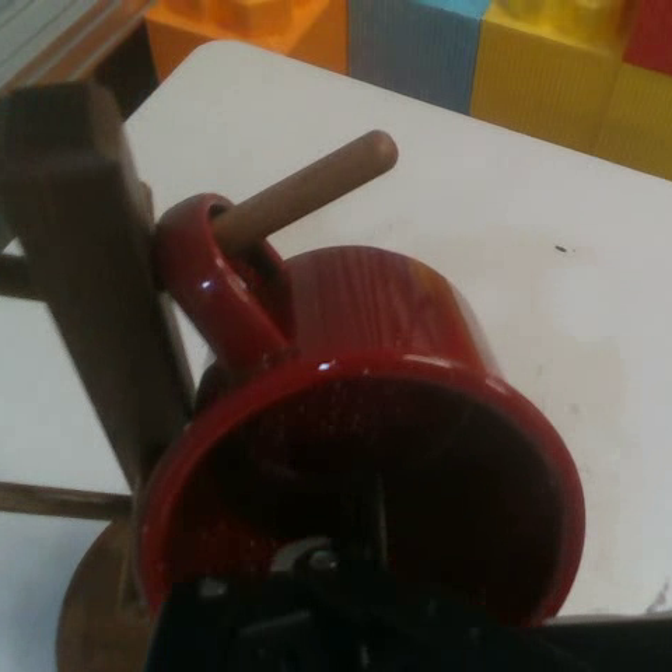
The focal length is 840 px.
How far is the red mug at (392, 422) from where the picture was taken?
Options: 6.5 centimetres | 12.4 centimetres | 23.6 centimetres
23.6 centimetres
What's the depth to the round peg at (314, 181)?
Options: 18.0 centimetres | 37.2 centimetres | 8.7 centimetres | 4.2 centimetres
18.0 centimetres
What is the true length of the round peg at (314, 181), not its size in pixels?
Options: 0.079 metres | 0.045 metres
0.045 metres
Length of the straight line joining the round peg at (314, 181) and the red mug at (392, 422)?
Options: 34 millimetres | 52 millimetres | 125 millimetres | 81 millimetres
81 millimetres
